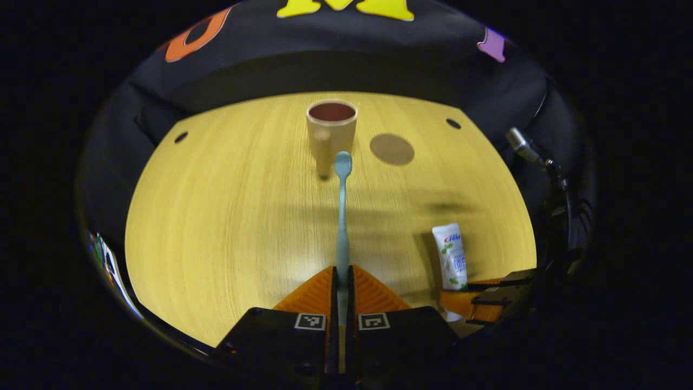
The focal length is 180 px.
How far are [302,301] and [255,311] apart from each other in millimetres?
28

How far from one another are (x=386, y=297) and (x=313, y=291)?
4.5 centimetres

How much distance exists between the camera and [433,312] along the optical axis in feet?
0.187

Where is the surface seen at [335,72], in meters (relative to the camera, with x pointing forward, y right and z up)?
(0.331, -0.026, 0.362)

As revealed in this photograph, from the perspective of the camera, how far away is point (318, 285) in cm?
10.0

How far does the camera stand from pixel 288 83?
1.114ft

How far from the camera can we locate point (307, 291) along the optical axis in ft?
0.298

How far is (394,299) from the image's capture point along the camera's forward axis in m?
0.081

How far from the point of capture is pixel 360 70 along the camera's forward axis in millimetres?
328

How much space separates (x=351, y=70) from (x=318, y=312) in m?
0.507

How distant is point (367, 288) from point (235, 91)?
0.555 metres

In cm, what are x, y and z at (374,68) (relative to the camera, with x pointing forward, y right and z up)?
(32.2, 7.5, 37.6)

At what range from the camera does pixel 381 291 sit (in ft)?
0.301

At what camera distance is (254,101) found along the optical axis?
37.8cm

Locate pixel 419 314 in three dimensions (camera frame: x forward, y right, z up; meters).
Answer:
(0.058, 0.035, -0.062)

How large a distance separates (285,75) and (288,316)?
503 mm

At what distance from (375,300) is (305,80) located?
49.8 cm

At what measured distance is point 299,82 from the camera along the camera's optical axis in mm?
341
